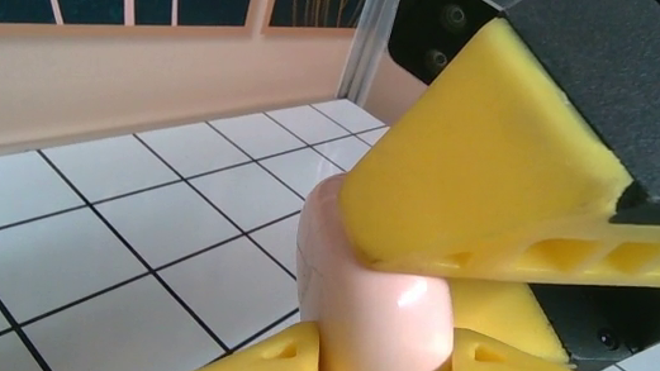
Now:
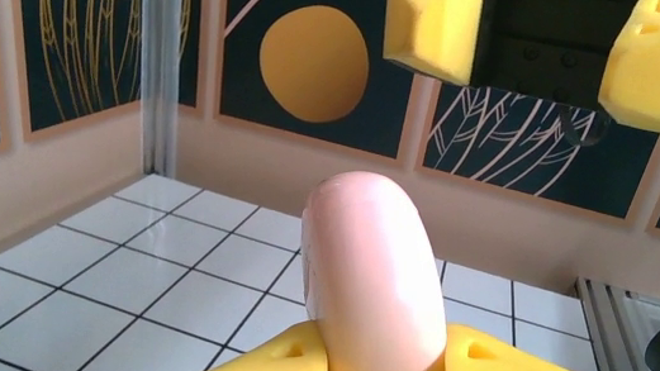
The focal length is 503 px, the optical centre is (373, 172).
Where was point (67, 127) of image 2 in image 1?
[294, 32]
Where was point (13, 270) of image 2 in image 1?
[224, 135]
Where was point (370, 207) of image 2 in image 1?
moved
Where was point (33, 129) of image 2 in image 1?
[270, 24]
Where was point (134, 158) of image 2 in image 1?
[334, 81]
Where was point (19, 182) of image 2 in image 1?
[246, 67]
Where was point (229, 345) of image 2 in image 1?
hidden
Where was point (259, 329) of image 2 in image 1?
hidden
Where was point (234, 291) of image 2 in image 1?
hidden
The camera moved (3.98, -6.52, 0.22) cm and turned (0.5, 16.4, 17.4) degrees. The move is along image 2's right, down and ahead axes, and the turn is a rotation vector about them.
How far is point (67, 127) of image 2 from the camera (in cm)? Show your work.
In image 1: (294, 32)
Lens distortion: small
Corrected for the turn = (294, 32) rotated by (-0.5, -16.4, -17.4) degrees = (94, 79)
Disparity in y = 79 - 127 = -48 px
Pixels from centre = 79 - 172 = -93 px
Depth = (focal length · move down - pixels from centre · move ahead) / disparity = (503 · (-6.52) - (-93) · 0.22) / (-48) = (-3279.56 - (-20.46)) / (-48) = -3259.1 / (-48) = 67.9 cm
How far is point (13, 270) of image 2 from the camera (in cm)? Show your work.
In image 1: (224, 135)
Lens distortion: small
Corrected for the turn = (224, 135) rotated by (-0.5, -16.4, -17.4) degrees = (45, 211)
Disparity in y = 211 - 270 = -59 px
Pixels from centre = 211 - 172 = 39 px
Depth = (focal length · move down - pixels from centre · move ahead) / disparity = (503 · (-6.52) - 39 · 0.22) / (-59) = (-3279.56 - 8.58) / (-59) = -3288.14 / (-59) = 55.7 cm
